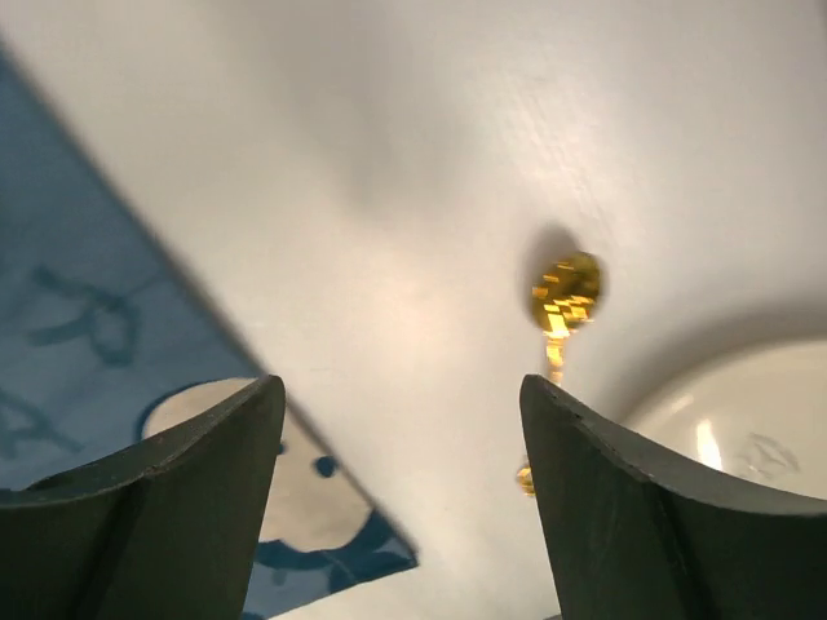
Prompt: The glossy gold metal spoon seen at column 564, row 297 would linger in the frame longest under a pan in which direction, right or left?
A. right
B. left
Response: A

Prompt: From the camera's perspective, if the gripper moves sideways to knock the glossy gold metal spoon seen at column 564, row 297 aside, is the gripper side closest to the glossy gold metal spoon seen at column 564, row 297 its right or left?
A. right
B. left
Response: A

